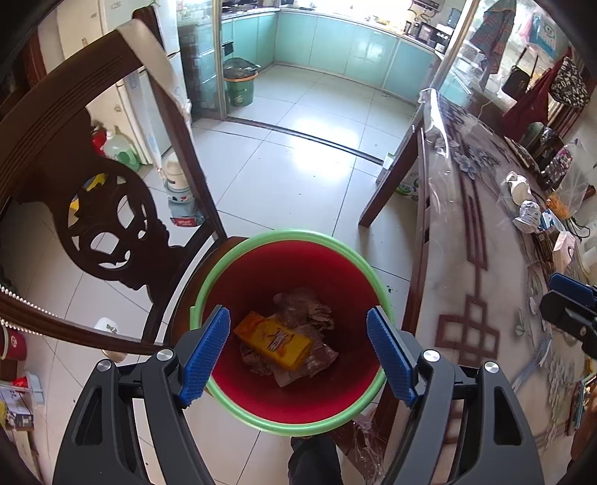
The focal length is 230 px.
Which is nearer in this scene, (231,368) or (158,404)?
(158,404)

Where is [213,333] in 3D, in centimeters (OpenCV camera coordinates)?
(-3.9, 3.8, 9.5)

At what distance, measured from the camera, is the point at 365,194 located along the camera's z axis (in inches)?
47.70

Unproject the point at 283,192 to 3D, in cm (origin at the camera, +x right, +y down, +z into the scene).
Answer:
(-7.9, -30.6, 115.7)

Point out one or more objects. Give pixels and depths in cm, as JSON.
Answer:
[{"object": "carton", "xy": [274, 341], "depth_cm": 34.8}, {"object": "bench", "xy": [466, 269], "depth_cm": 21.6}, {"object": "dark carved chair", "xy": [108, 231], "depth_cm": 24.3}, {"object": "bin", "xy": [239, 261], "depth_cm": 28.1}]

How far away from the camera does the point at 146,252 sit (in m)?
0.329

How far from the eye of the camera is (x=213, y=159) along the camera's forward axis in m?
1.218

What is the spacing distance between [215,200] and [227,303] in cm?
90.8

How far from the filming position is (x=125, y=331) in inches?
29.72

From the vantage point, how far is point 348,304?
0.352 metres

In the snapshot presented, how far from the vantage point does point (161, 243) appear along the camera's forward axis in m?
0.362

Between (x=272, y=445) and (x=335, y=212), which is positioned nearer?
(x=272, y=445)

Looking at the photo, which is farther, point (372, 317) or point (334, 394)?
point (334, 394)

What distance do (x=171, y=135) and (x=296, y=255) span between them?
0.282 metres

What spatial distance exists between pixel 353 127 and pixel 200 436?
204.2cm

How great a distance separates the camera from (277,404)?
25.0 centimetres

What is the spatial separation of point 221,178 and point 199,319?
1083 millimetres

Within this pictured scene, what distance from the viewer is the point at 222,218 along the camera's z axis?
41.49 inches
